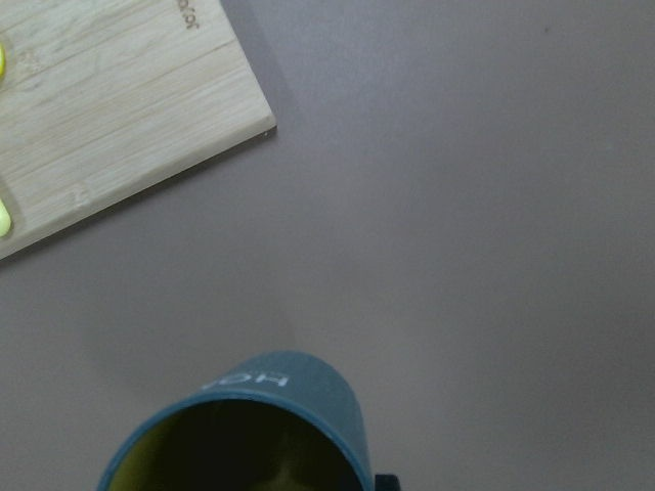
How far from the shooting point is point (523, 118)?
322 millimetres

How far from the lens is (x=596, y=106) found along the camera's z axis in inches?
12.51

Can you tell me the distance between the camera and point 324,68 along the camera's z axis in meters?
0.338

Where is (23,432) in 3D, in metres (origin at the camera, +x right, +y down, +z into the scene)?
(-0.212, 0.130, 0.326)

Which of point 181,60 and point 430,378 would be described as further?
point 181,60

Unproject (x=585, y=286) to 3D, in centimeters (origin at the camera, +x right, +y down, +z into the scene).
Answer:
(16.6, 2.8, 30.4)

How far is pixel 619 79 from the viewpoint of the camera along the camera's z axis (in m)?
0.319

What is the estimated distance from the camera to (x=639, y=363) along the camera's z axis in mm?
295

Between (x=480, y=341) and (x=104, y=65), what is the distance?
12.67 inches

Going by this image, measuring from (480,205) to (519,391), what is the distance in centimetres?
12.2

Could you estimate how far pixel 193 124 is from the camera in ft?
1.066

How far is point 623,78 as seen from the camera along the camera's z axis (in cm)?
31.8

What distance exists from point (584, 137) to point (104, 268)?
13.47 inches

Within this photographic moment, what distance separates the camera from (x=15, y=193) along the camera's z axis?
330 mm

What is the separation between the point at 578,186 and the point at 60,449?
15.41 inches

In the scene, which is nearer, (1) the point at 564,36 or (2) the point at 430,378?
(2) the point at 430,378

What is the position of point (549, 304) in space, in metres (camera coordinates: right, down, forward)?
(0.142, 0.039, 0.305)

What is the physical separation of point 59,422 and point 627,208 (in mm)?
408

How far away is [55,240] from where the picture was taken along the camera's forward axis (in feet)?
1.120

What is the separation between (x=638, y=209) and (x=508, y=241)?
86 mm

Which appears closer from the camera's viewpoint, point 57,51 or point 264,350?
point 264,350
